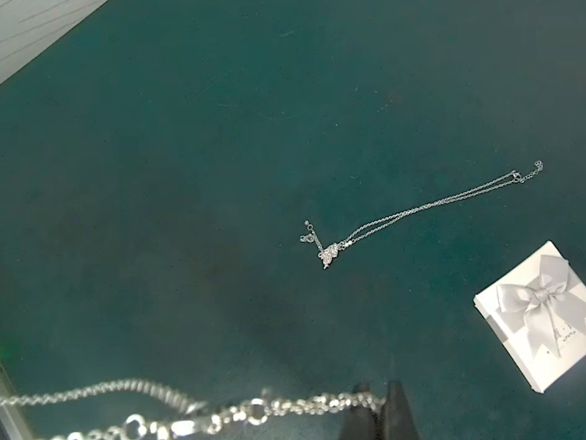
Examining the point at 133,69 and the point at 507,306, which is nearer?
the point at 507,306

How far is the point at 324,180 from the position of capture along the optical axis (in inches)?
16.57

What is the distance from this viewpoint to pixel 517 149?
0.376 meters

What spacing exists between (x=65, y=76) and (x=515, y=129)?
1.765 ft

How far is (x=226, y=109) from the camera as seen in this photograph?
0.485 m

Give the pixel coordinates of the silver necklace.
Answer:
(129, 432)

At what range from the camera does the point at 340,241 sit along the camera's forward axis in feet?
1.293

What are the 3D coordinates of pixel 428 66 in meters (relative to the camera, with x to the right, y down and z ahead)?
(0.151, -0.159, 0.434)

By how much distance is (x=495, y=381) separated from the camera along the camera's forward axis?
32.1 centimetres

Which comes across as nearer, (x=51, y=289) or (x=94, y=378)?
(x=94, y=378)

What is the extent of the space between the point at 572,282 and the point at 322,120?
0.906 feet

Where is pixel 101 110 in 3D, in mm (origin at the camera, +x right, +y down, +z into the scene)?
(-218, -123, 530)

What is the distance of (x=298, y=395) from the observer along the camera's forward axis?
1.183 feet

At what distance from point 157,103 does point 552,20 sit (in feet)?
1.518

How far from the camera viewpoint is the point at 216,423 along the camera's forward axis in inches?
14.37

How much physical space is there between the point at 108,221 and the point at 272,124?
7.48 inches

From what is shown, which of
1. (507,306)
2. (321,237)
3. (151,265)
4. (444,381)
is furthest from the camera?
(151,265)

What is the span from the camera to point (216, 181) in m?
0.454
